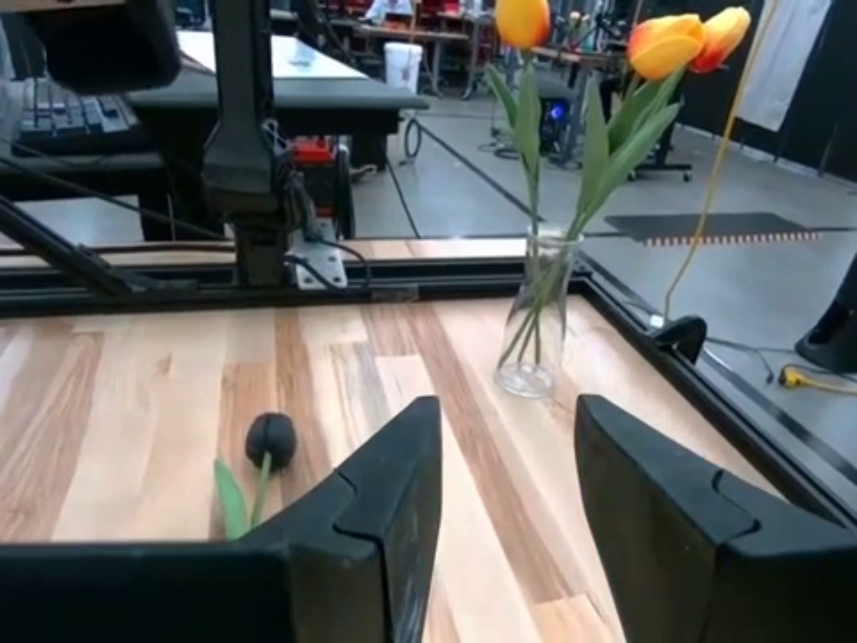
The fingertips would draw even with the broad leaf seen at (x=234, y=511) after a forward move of 0.201 m.
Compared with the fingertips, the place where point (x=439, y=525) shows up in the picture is lower.
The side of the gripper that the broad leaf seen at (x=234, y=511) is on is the left.
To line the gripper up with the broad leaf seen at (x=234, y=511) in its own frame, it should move 0.149 m to the left and 0.182 m down.
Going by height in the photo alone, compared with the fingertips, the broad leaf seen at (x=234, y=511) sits lower.
